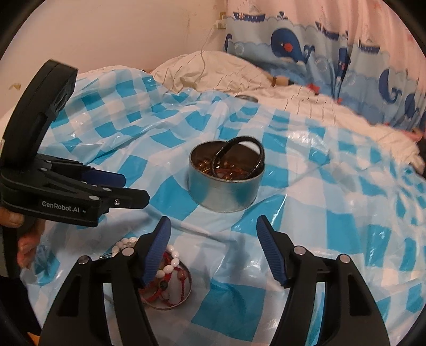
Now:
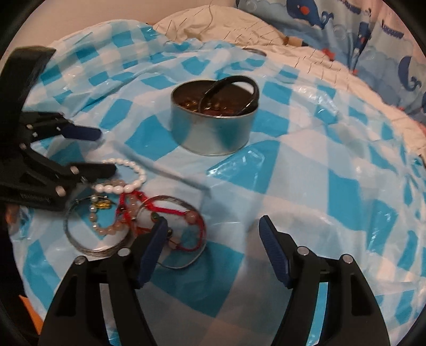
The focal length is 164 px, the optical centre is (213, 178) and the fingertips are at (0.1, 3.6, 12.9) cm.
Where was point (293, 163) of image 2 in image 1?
[296, 210]
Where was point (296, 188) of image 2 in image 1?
[300, 231]
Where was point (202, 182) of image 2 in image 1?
[227, 237]
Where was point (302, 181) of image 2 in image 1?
[306, 226]
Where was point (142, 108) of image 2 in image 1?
[159, 169]
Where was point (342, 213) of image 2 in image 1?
[340, 244]
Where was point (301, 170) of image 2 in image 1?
[304, 216]
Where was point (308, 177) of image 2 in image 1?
[310, 221]
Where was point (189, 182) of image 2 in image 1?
[216, 238]
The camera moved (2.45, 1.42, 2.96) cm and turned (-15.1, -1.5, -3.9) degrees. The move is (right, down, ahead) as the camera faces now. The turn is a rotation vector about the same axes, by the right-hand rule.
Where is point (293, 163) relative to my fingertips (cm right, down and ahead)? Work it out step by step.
Match in image 1: (296, 210)
Lens distortion: too large to triangulate
Estimated depth ≈ 13.8 cm
Right of the camera ≈ 7.3 cm
Down from the camera ≈ -1.4 cm
From the fingertips = (right, down, depth) - fingertips = (7.3, -1.4, 13.8) - (0.1, 3.6, 12.9) = (7.2, -5.0, 0.9) cm
Would closing now pinch that exact spot? no
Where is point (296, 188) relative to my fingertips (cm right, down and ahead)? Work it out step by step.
Match in image 1: (300, 231)
Lens distortion: too large to triangulate
Estimated depth ≈ 12.8 cm
Right of the camera ≈ 7.1 cm
Down from the camera ≈ 0.8 cm
From the fingertips = (right, down, depth) - fingertips = (7.1, 0.8, 12.8) - (0.1, 3.6, 12.9) = (7.0, -2.8, -0.1) cm
Would closing now pinch that exact spot? no
